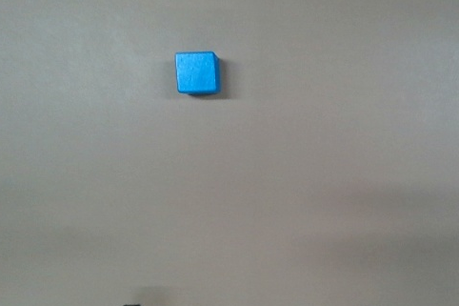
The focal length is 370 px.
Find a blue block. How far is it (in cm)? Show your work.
Position in the image: (196, 69)
Edge pixels: (176, 74), (219, 72)
Span in pixels = sqrt((219 - 176)^2 + (74 - 72)^2) = 43 px
True span: about 5.4 cm
Depth = focal length * true span / span in pixels = 370 * 5.4 / 43 = 46.5 cm
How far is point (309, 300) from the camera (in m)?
0.579
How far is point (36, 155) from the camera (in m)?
0.524
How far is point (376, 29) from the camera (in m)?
0.503
